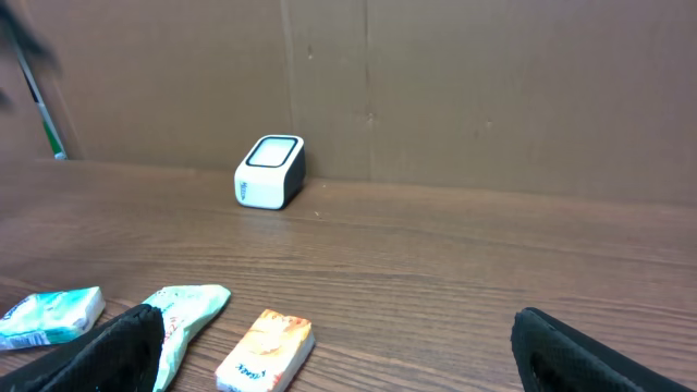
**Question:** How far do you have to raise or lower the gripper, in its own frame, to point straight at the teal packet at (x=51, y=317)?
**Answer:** down by 171 mm

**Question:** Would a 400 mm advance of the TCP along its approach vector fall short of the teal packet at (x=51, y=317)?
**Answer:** no

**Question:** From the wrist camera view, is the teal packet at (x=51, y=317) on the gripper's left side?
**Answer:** yes

